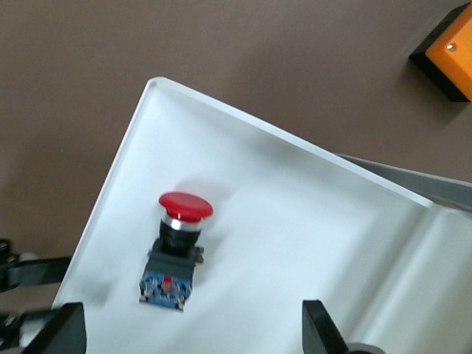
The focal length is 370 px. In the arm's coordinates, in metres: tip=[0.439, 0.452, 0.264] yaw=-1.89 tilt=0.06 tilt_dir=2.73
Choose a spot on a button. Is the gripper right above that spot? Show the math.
Button: at (175, 250)
Going straight down, the gripper lands at: (201, 234)
Gap right in the image ≈ -0.018 m
Gap up in the image ≈ -0.010 m
Image right, in the arm's axes = (cos(yaw), sin(yaw)) = (cos(-1.89), sin(-1.89)) = (-0.314, -0.949)
Image up, in the arm's axes = (-sin(yaw), cos(yaw)) = (0.949, -0.314)
Move = gap right × image right + gap up × image up = -0.018 × (-0.314, -0.949) + (-0.010) × (0.949, -0.314) = (-0.004, 0.020) m
Goal = tip + move = (0.439, 0.452) + (-0.004, 0.020) = (0.435, 0.472) m
Length of the move = √((-0.004)² + 0.020²) = 0.02040 m
Lined up (within 0.02 m)? 0.02040 ≥ 0.02, so no
